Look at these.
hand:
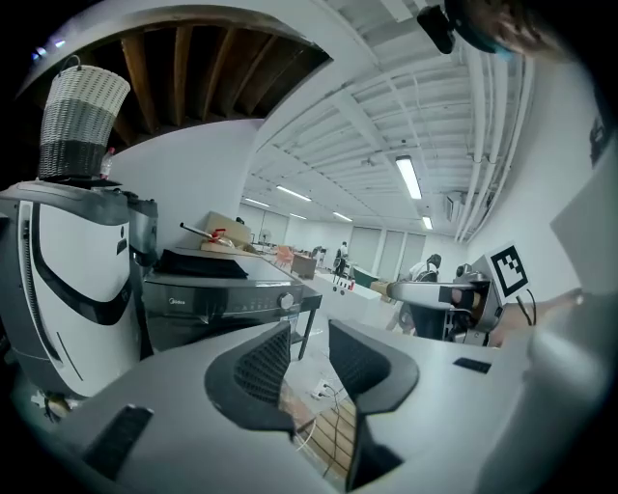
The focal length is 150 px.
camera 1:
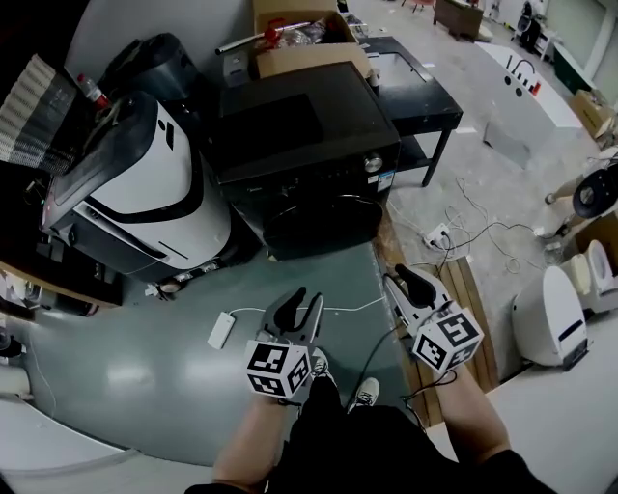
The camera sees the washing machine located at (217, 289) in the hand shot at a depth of 0.4 m.
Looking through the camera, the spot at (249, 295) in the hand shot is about 0.5 m away.
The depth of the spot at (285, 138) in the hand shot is 2.1 m.
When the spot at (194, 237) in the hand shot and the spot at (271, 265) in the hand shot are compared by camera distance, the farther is the spot at (194, 237) in the hand shot.
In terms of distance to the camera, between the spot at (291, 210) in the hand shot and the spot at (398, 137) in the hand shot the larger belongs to the spot at (291, 210) in the hand shot.
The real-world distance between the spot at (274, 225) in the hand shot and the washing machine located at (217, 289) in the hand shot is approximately 6.0 m.
